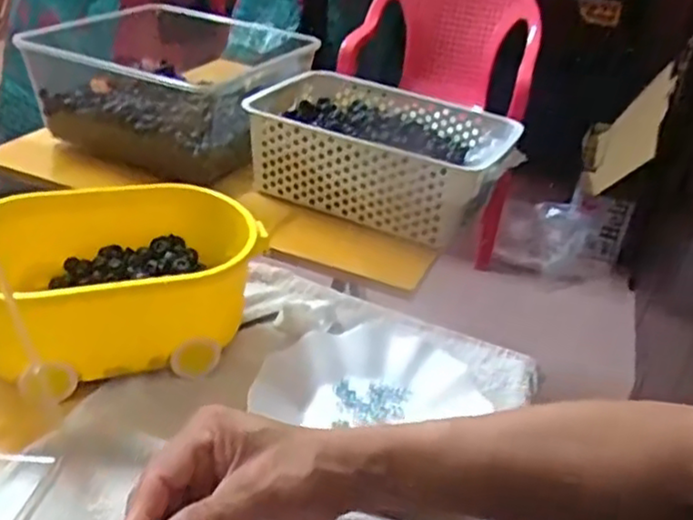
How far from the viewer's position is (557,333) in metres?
1.736

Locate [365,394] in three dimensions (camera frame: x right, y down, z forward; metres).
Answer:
(0.015, 0.110, 0.569)

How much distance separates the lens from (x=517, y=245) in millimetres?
1820

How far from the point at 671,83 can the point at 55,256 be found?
1.635 metres

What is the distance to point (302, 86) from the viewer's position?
972 millimetres

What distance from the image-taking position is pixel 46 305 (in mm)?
470

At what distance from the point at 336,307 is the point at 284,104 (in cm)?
40.7

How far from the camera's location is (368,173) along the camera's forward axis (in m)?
0.797

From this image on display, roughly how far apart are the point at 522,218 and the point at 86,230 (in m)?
1.379

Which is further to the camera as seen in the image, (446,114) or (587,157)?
(587,157)

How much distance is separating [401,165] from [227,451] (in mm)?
466

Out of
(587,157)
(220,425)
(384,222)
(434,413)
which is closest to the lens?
(220,425)

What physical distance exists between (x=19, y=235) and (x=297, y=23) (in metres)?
1.634

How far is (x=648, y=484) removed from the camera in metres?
0.418

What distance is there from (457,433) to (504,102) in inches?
78.80

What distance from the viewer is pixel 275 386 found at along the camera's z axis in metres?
0.567

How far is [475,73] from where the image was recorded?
2.122 m

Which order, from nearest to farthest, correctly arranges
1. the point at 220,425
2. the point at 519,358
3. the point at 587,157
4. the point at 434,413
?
the point at 220,425
the point at 434,413
the point at 519,358
the point at 587,157

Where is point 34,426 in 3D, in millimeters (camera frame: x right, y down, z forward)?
(-239, 127, 529)

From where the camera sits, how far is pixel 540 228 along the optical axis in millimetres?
1799

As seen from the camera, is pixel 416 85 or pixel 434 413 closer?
pixel 434 413

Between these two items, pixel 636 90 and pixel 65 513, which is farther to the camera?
pixel 636 90

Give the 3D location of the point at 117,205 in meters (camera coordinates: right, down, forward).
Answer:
(-0.207, -0.049, 0.625)
